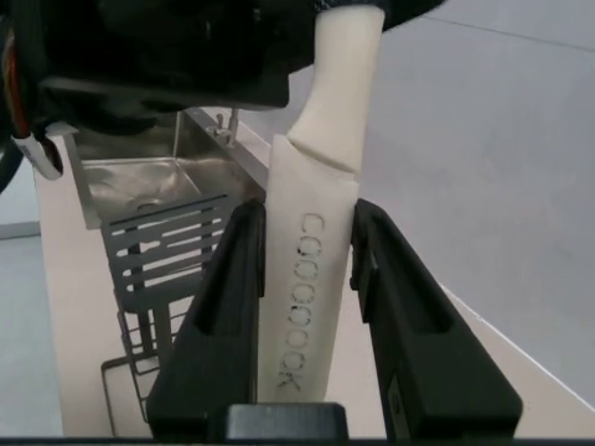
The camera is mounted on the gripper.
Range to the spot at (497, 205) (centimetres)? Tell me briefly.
62.5 cm.
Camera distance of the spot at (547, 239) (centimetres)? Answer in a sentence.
The depth is 56.7 cm.
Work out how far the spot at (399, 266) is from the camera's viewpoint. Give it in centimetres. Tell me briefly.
10.2 cm or so.
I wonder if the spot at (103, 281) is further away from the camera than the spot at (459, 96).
No.
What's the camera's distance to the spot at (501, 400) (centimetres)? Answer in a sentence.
The depth is 6.7 cm.
